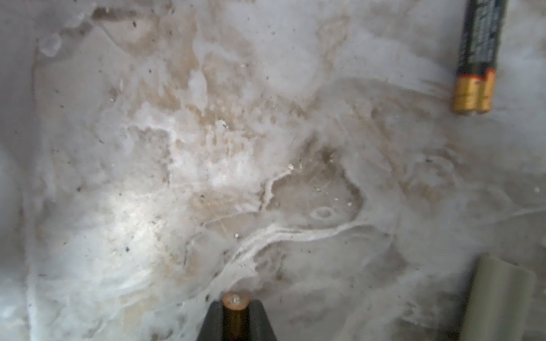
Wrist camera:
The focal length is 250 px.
depth reading for the loose battery seen at (x=479, y=42) (cm): 9.7
point (x=406, y=234) z distance from camera (cm): 10.7
depth at point (x=64, y=188) (cm): 8.2
the grey bar seen at (x=492, y=318) depth (cm): 11.3
